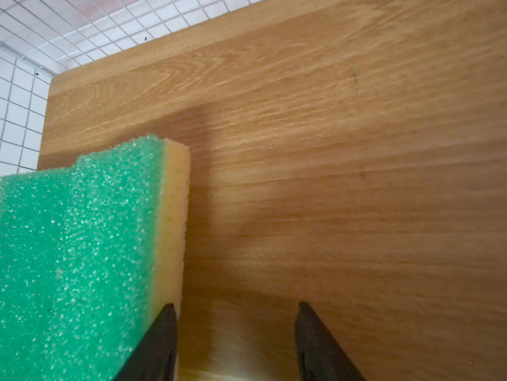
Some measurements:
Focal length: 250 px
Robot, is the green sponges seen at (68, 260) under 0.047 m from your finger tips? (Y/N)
N.

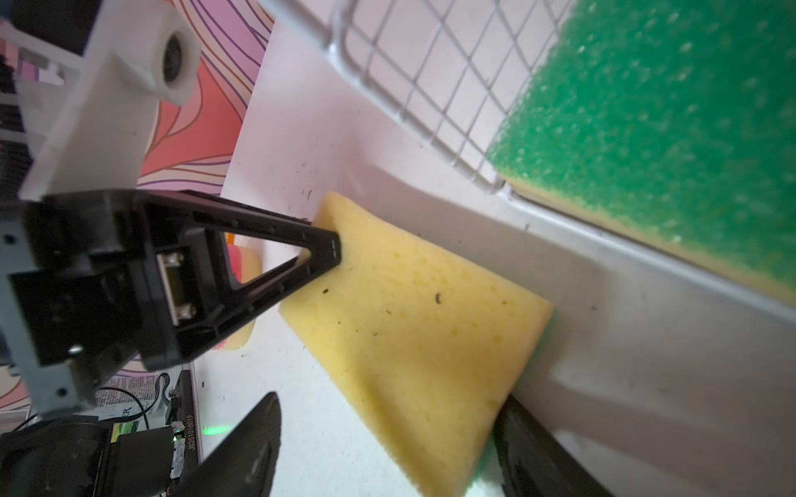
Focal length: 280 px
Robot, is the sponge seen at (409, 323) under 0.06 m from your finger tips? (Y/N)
Y.

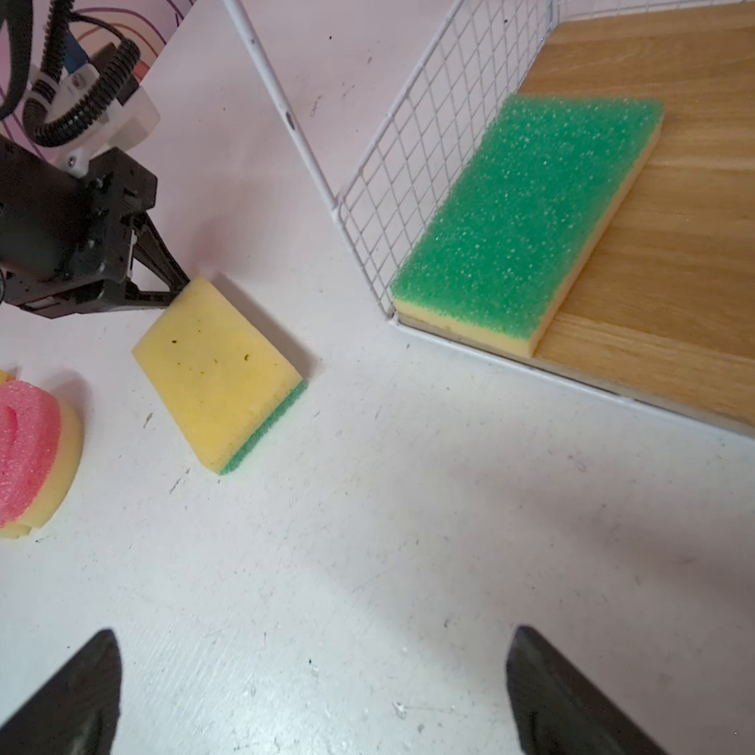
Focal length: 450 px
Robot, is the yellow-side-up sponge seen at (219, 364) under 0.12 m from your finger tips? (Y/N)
N.

